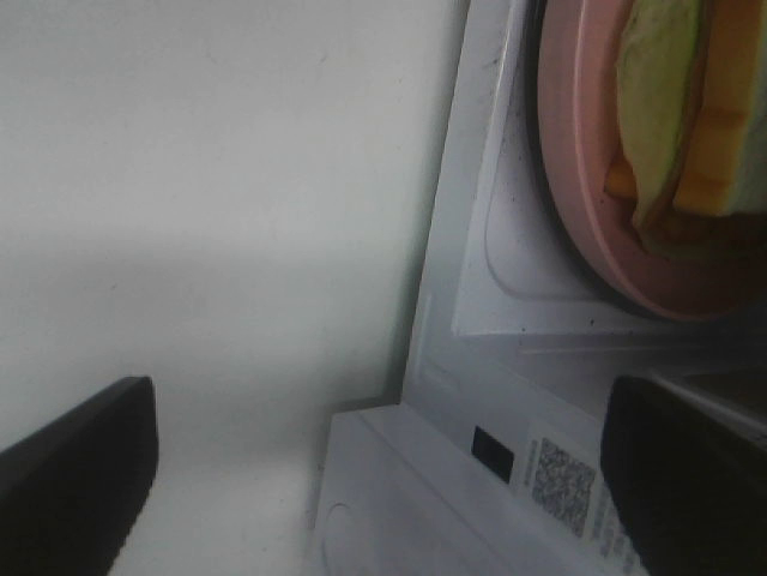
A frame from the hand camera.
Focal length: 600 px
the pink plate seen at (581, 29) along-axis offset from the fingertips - 0.104 m
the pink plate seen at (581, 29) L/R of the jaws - right
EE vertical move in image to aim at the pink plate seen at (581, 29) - up
